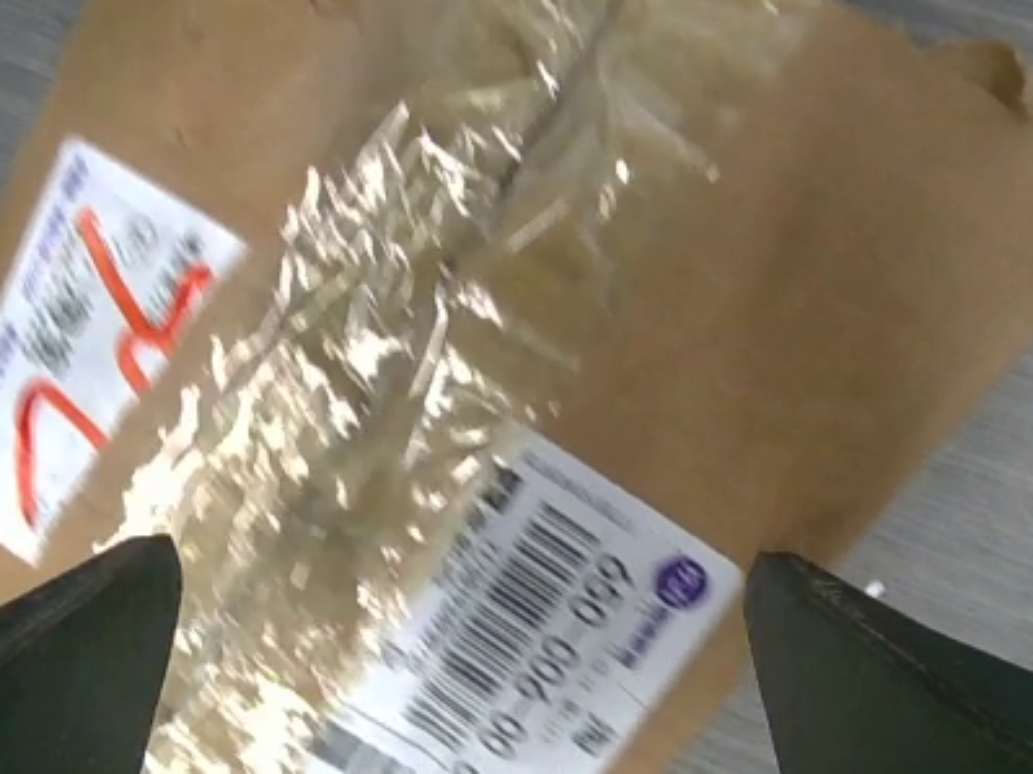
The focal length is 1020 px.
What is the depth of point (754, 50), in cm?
13.7
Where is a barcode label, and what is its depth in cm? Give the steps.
Position in the image: (555, 550)
Edges: (474, 610), (529, 648)
Size in the image = √((529 - 474)² + (648 - 610)²) = 67 px
True size ≈ 1.1 cm
Depth = focal length · true size / size in the image = 1020 · 1.1 / 67 = 16.7 cm
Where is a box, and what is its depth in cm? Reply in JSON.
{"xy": [653, 257], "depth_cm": 14.7}
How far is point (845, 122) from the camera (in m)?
0.136
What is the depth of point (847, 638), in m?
0.109
